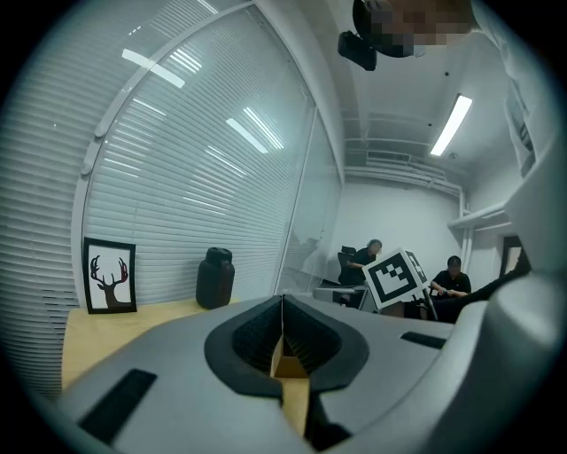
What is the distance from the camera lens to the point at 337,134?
183.4 centimetres

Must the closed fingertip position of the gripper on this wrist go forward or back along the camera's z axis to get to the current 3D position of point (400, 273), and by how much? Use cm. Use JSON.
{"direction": "forward", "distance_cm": 2.5}

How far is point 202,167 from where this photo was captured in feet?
1.421

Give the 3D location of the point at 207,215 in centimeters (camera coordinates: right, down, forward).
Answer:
(-30.0, -5.1, 49.7)

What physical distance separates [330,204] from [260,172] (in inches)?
70.51

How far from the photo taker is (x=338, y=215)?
2959 millimetres

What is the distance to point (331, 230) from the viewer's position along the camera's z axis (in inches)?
105.96

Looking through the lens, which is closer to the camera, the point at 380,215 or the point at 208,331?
the point at 208,331

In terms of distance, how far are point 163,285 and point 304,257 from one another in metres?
1.374

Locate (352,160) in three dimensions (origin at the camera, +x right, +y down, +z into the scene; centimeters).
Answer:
(159.9, -157.6, 267.8)

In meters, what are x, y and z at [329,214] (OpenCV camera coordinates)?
(0.797, -0.247, 2.210)

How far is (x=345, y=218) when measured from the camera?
9.493 feet

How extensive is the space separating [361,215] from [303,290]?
6.950ft

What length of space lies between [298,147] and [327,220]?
1.457 meters

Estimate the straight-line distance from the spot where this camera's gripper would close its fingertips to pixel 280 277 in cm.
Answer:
107.2

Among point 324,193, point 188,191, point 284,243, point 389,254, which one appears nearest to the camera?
point 389,254

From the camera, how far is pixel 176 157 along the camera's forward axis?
1.133 ft

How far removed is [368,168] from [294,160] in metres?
2.463

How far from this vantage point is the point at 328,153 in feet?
5.561

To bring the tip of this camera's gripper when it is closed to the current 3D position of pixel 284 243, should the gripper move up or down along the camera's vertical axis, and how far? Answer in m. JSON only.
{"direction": "down", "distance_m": 0.064}

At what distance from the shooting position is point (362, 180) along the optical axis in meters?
2.839

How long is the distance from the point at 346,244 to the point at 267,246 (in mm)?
2451

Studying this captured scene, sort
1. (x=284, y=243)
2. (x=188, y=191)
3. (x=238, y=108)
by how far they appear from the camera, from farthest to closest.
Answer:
(x=284, y=243)
(x=238, y=108)
(x=188, y=191)

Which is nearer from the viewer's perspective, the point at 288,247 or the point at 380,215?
the point at 288,247

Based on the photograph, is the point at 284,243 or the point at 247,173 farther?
the point at 284,243

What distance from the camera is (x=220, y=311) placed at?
0.249 feet

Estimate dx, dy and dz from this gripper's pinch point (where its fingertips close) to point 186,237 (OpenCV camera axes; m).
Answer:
(-0.362, -0.022, 0.323)
